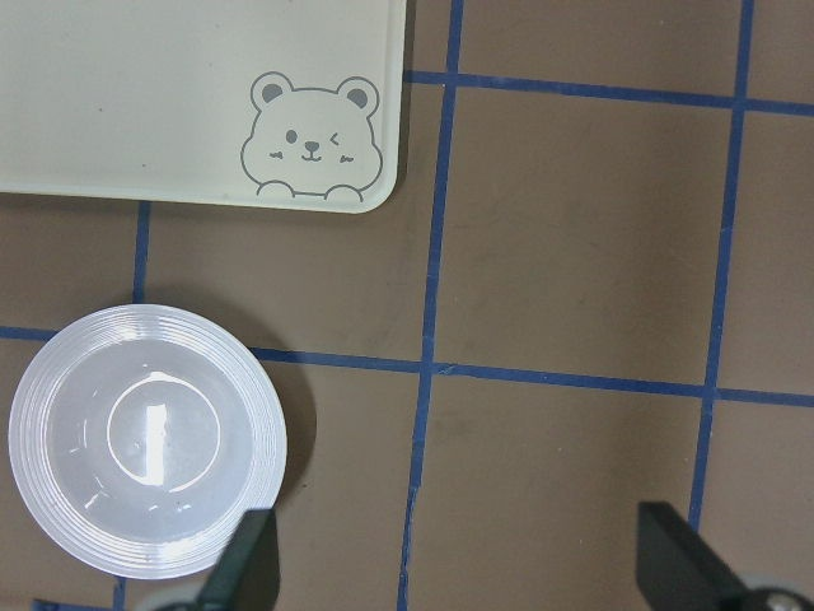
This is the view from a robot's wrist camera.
The along-axis distance from the fingertips to the empty round white plate at <144, 456> works out to 32.8 cm.
Compared with the jaws, the empty round white plate at <144, 456> is off to the left.
